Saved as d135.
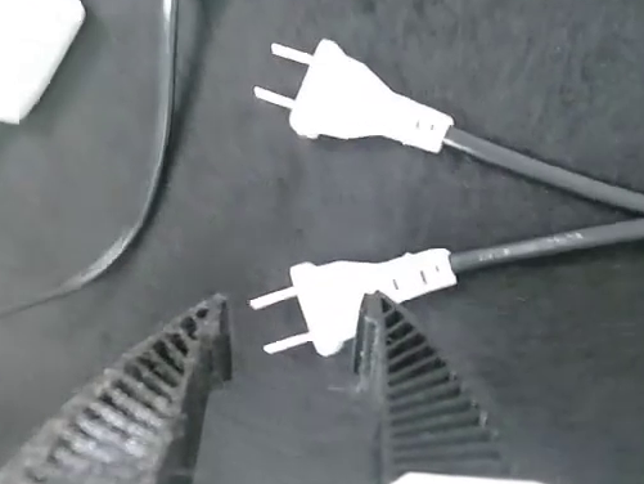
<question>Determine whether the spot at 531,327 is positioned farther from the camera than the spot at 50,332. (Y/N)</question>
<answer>N</answer>
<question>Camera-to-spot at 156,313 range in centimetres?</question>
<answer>19.7cm</answer>
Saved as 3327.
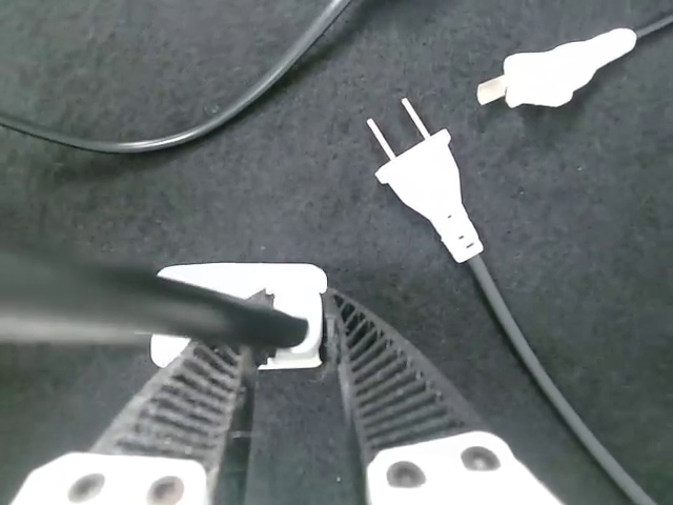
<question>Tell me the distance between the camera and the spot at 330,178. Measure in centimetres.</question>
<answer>15.9cm</answer>
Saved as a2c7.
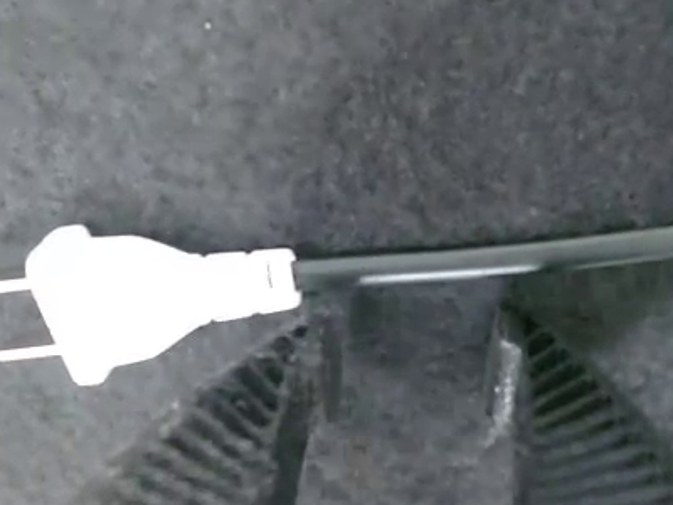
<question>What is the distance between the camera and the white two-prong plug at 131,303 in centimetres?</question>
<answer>14.7cm</answer>
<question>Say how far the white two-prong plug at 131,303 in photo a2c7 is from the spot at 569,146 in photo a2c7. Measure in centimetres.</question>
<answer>8.5cm</answer>
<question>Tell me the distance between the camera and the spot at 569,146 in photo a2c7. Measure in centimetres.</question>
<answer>12.1cm</answer>
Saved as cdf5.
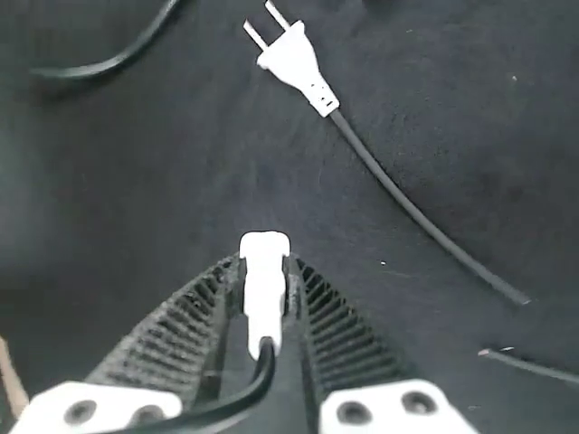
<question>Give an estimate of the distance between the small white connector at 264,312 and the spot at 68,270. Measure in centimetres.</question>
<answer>15.5cm</answer>
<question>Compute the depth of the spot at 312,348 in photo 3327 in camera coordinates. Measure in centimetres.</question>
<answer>12.1cm</answer>
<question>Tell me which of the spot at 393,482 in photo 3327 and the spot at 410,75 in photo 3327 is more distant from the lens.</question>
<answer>The spot at 410,75 in photo 3327</answer>
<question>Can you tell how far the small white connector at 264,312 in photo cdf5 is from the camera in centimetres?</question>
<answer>11.7cm</answer>
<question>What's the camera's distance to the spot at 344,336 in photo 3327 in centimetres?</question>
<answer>11.4cm</answer>
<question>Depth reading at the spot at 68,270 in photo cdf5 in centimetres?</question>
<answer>22.2cm</answer>
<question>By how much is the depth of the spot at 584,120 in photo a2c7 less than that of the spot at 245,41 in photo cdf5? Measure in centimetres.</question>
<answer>7.4cm</answer>
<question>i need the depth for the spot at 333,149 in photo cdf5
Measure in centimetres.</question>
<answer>20.2cm</answer>
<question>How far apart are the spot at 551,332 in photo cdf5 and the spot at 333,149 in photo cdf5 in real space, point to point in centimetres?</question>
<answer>15.0cm</answer>
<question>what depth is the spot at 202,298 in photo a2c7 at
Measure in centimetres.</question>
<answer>14.6cm</answer>
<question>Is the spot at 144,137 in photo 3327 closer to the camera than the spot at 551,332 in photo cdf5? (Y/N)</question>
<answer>Y</answer>
